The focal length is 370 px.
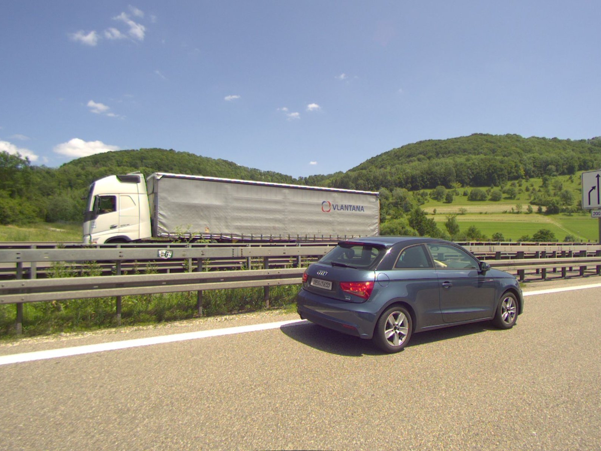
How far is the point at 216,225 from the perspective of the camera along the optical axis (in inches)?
727

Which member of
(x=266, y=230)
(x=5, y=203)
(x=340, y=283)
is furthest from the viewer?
(x=5, y=203)

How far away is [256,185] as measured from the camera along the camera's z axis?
19572 millimetres

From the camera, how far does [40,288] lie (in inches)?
206

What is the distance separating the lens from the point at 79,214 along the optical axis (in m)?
70.6

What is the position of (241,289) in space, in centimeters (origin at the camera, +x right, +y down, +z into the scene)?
(-116, 120, 721)

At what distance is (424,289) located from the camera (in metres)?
4.83

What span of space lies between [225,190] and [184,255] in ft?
41.1

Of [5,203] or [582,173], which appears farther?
[5,203]

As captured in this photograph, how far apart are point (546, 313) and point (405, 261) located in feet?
12.5

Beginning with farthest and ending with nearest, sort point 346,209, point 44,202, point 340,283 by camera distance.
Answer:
1. point 44,202
2. point 346,209
3. point 340,283

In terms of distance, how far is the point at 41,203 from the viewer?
5830cm

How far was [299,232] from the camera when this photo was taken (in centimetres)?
2096

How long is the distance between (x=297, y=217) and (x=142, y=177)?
326 inches

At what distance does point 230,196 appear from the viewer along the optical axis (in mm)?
18784

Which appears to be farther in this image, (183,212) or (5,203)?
(5,203)

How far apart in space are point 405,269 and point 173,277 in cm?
376

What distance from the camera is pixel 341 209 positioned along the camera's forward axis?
22479mm

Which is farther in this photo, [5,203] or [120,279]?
[5,203]

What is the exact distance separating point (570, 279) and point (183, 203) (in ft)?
52.1

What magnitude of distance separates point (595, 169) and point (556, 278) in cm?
750

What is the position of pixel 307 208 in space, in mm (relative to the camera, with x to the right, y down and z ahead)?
(364, -910, 21163)

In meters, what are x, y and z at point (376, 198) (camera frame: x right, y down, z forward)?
(4.91, -1.68, 23.91)
